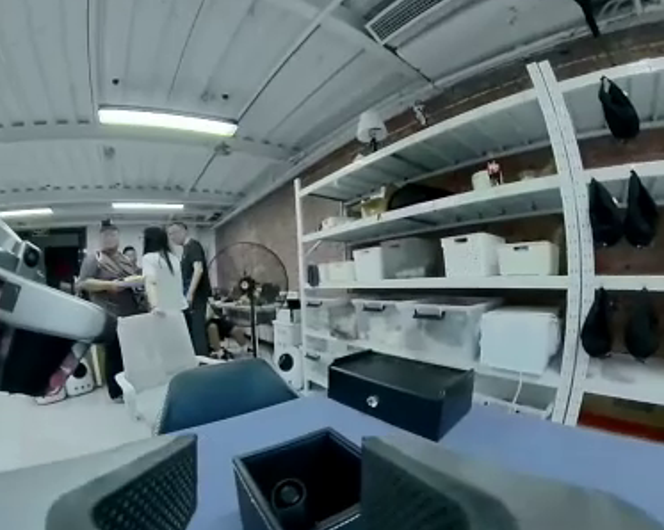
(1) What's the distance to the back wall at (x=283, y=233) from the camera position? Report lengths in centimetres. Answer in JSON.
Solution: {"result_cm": 380.3}
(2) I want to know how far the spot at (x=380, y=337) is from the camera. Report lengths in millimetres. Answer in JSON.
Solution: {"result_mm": 1705}
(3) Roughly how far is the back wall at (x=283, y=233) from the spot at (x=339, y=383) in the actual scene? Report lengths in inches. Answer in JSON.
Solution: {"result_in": 136.0}
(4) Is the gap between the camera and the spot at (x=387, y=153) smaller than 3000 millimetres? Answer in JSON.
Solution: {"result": true}
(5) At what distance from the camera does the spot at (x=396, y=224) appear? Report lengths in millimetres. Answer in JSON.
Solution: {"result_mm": 1893}
